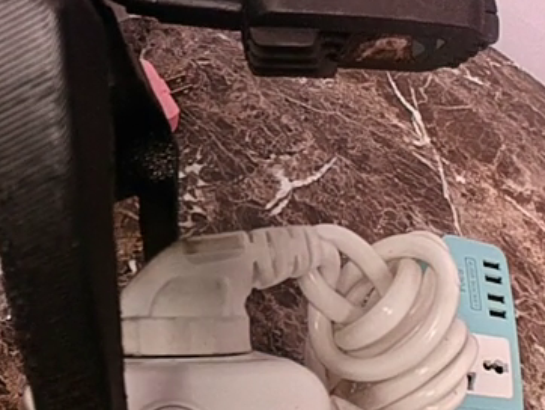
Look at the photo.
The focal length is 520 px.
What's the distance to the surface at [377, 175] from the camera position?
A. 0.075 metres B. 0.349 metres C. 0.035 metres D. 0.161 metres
B.

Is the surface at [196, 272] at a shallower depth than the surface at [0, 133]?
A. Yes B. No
B.

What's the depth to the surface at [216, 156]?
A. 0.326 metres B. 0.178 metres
A.

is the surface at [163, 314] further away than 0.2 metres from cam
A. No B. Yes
A.

